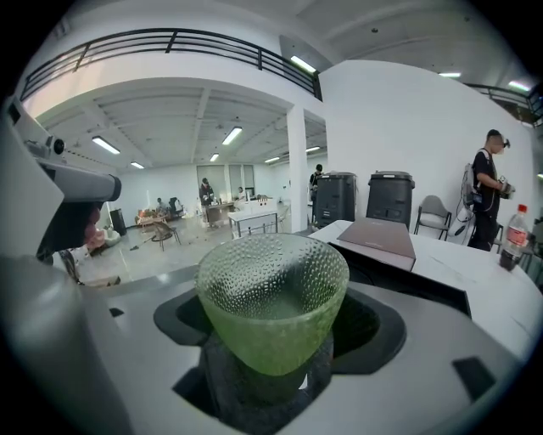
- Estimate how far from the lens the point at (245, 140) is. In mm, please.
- Estimated at 3814 mm.
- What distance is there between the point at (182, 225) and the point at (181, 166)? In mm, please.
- They're about 2640 mm apart.
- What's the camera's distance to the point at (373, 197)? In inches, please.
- 55.0 in, roughly.
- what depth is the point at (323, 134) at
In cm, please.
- It's roughly 356.2 cm from the lens.
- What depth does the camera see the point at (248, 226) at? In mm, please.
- 1853 mm from the camera.
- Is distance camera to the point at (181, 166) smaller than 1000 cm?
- Yes.
